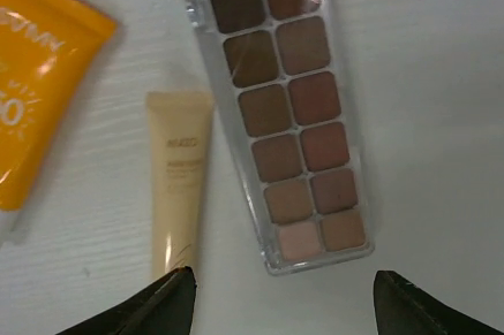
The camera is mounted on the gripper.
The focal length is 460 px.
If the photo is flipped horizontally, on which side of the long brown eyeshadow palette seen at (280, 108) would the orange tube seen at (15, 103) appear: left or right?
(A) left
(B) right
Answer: (B) right
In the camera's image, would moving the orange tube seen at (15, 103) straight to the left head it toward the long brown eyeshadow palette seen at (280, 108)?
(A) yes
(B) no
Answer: (B) no
